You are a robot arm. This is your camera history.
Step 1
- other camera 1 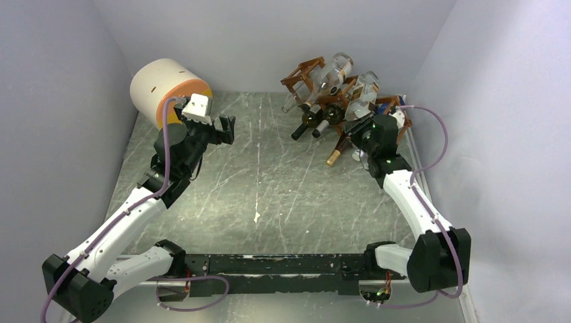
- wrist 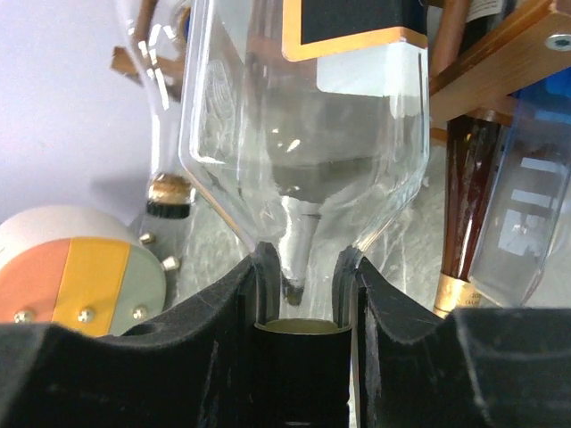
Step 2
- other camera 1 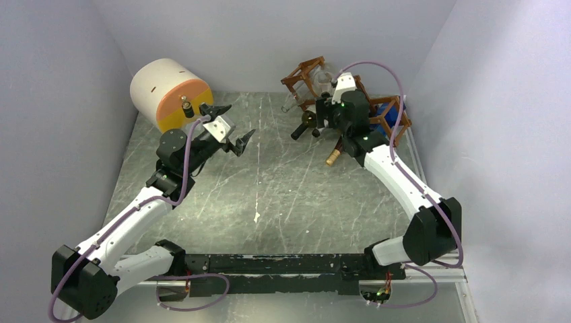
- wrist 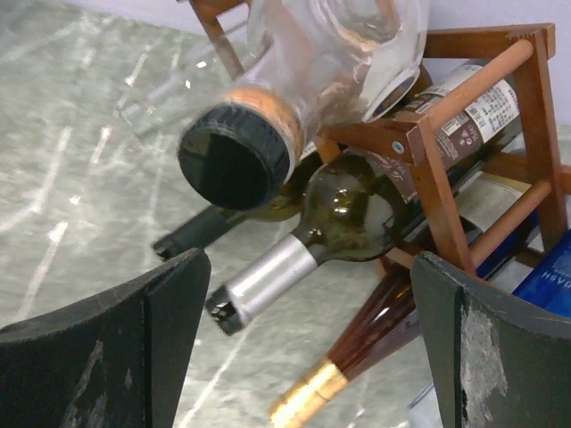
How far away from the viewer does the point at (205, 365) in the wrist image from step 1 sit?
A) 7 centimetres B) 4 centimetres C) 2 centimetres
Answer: A
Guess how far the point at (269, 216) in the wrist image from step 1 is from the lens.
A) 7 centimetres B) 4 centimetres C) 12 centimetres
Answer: C
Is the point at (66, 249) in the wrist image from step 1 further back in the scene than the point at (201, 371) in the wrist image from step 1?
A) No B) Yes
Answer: B
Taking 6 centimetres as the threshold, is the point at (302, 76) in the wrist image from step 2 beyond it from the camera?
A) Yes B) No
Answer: A
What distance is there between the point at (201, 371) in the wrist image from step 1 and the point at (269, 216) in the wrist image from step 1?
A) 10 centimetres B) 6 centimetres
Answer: B
